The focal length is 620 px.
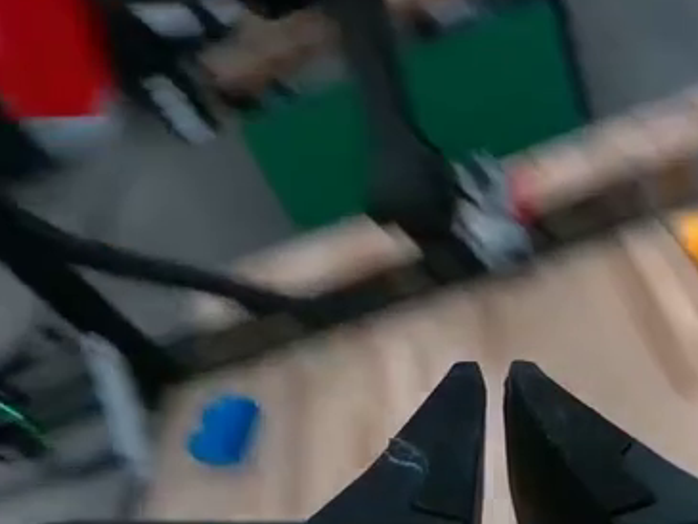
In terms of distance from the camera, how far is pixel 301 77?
1.634 meters

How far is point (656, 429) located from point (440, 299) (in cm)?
27.2

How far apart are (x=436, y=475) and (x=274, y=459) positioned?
0.575m

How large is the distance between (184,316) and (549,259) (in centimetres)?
47.1

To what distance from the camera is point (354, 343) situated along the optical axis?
675 mm

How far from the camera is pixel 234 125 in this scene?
1.682 m

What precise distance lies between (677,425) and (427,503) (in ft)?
1.512

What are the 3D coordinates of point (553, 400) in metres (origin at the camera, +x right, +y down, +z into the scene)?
(0.029, 0.019, 0.083)

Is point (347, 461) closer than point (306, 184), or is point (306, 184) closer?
point (347, 461)

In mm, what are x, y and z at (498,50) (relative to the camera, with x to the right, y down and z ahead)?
(355, -500, 1454)

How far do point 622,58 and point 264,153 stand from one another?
165.2 centimetres

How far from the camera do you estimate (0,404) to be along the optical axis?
2.714 feet

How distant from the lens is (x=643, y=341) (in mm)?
505

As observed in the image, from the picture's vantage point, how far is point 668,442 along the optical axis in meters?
0.432

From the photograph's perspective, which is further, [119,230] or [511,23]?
[119,230]

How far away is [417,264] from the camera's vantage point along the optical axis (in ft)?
2.283

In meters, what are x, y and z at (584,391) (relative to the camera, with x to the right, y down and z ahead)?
(0.199, 0.109, 0.499)

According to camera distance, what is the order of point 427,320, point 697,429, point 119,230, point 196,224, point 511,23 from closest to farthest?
point 697,429
point 427,320
point 511,23
point 196,224
point 119,230

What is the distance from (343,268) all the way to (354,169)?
0.922 m

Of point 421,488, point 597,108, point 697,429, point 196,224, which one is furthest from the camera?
point 196,224

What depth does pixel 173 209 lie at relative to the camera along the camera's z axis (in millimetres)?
3237

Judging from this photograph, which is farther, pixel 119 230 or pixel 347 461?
pixel 119 230

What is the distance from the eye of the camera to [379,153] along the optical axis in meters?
0.571
